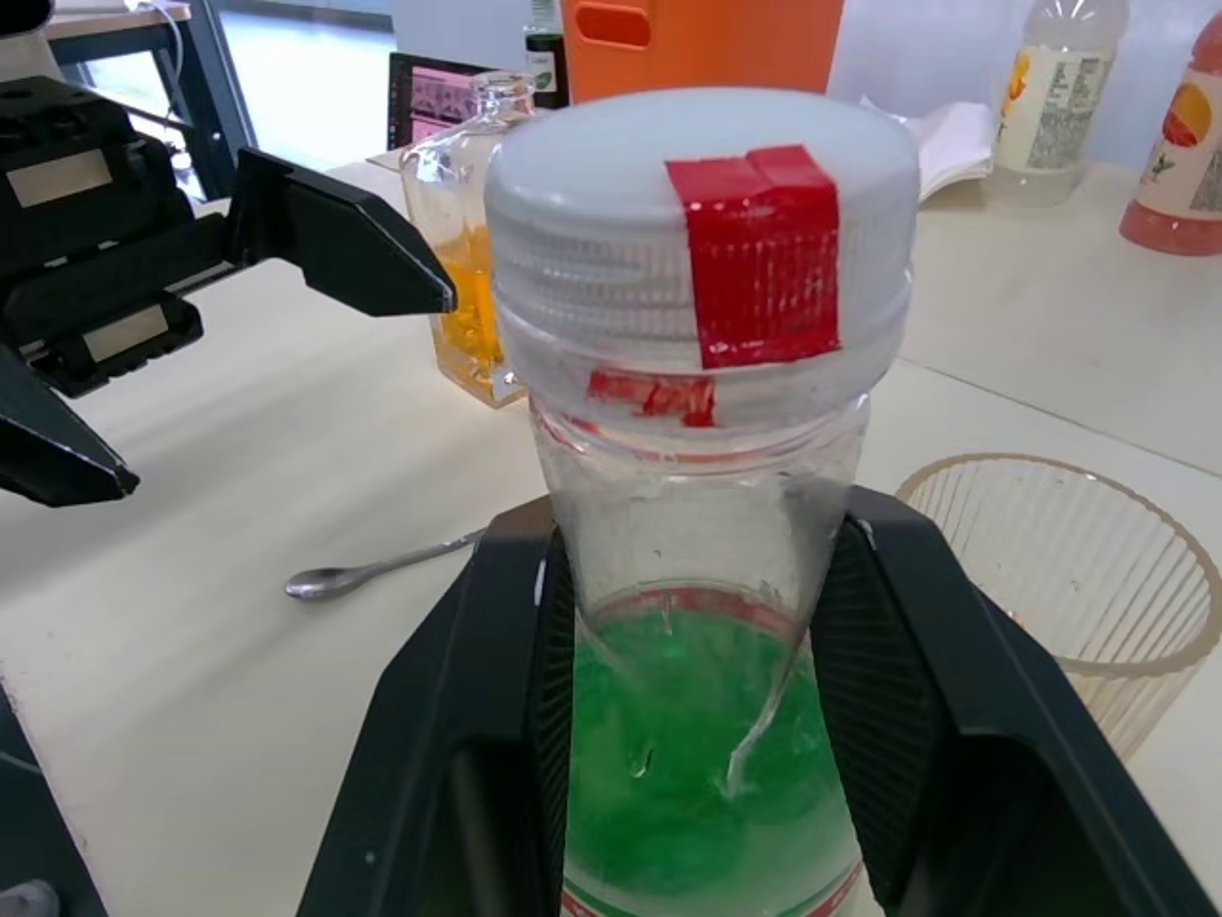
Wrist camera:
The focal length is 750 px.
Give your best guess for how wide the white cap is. 34 mm wide.
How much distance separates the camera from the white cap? It's about 53 mm away.
